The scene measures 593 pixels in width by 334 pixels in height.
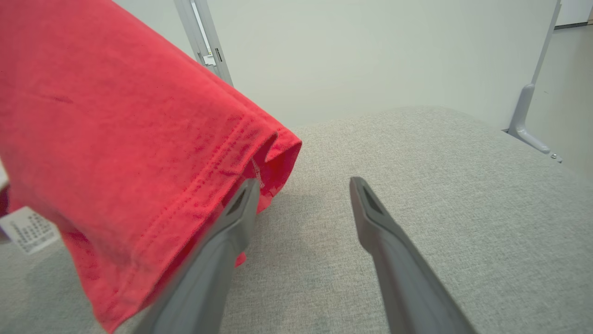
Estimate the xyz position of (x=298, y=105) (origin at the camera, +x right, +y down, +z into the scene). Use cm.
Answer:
(0.8, -19.3, 73.1)

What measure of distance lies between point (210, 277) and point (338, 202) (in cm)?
19.5

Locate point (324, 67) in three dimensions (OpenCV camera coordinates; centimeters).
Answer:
(8.3, -28.8, 66.8)

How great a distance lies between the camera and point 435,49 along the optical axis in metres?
0.65

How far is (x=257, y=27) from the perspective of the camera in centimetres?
60.5

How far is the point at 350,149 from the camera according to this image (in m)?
0.33

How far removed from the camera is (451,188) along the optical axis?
238 millimetres

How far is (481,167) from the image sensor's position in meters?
0.26

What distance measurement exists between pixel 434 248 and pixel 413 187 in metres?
0.08

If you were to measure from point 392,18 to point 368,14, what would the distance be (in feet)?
0.22

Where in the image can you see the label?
(27, 229)

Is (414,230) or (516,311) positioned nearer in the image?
(516,311)

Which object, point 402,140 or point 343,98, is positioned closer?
point 402,140

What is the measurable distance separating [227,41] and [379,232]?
69.0 centimetres

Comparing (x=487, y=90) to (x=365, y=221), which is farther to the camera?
(x=487, y=90)

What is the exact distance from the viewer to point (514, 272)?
164 millimetres

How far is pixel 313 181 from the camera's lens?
282 mm

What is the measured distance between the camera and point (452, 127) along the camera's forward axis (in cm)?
34.8
